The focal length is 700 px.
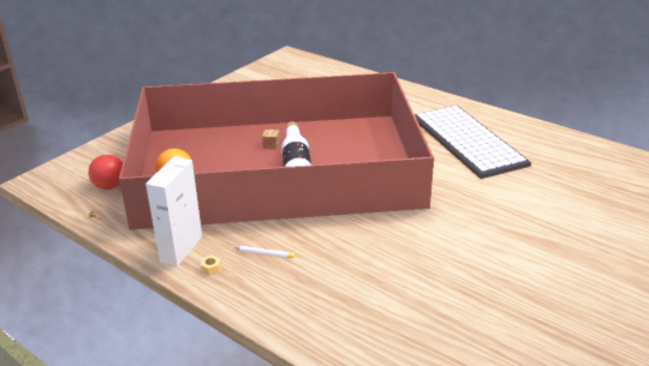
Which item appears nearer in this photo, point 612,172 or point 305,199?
point 305,199

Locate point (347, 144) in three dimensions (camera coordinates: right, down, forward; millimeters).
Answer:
(55, -90, 1626)

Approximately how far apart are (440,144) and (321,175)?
40.3cm

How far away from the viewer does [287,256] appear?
50.53 inches

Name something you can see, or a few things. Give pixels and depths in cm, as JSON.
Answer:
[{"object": "keyboard", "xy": [471, 142], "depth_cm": 160.4}, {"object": "box", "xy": [174, 210], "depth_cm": 122.2}]

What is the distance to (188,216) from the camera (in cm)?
127.3

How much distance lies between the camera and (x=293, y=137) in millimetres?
1536

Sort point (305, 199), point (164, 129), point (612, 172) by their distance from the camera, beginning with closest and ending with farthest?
1. point (305, 199)
2. point (612, 172)
3. point (164, 129)

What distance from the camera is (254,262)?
4.195ft

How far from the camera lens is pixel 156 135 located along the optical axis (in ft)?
5.497

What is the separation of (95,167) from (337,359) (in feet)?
2.248

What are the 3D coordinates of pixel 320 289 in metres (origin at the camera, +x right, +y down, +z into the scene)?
(-0.007, 0.186, 1.215)

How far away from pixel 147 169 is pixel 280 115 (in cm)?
35.6

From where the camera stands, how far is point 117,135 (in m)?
1.684

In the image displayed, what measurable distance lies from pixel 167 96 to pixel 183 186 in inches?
18.81

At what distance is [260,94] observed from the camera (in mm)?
1668

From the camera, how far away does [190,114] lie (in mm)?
1678
